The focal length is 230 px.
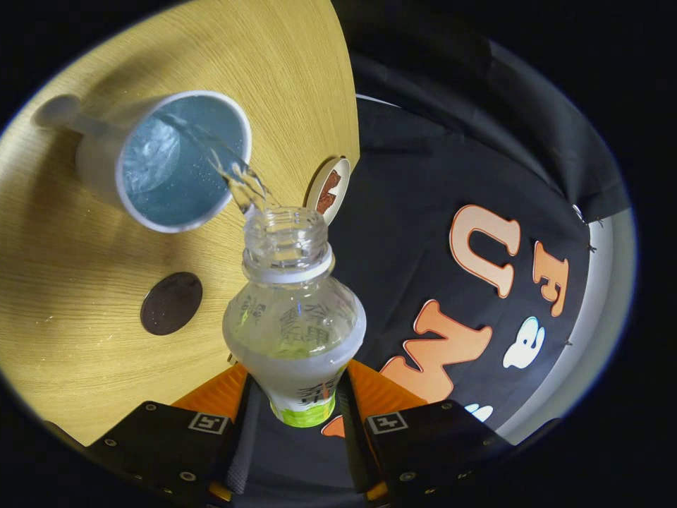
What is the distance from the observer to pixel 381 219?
744 mm

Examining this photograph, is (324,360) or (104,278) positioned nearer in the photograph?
(324,360)

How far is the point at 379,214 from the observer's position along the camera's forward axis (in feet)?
2.460

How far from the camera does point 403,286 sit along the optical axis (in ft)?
2.255

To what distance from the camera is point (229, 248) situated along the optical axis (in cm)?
28.1

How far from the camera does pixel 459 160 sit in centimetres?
79.6

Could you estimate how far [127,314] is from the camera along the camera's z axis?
0.138 meters

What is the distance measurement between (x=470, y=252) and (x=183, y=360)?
0.849 m

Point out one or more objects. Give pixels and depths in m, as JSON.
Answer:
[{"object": "dark coaster", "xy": [171, 303], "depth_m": 0.203}, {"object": "bottle", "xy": [293, 318], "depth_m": 0.082}, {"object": "cup", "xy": [174, 159], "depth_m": 0.110}]

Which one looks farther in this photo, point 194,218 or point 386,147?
point 386,147

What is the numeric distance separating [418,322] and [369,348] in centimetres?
17.6

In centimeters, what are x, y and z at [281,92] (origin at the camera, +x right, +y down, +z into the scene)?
(-5.2, -20.9, 19.1)

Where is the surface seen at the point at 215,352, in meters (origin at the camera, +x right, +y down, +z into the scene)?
(-0.250, 0.237, 0.391)

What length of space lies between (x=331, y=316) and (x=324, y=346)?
1.4cm

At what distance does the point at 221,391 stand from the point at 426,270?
69.8 centimetres

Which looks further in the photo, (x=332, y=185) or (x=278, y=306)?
(x=332, y=185)

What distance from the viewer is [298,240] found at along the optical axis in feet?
0.247

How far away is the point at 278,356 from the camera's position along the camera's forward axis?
3.06 inches
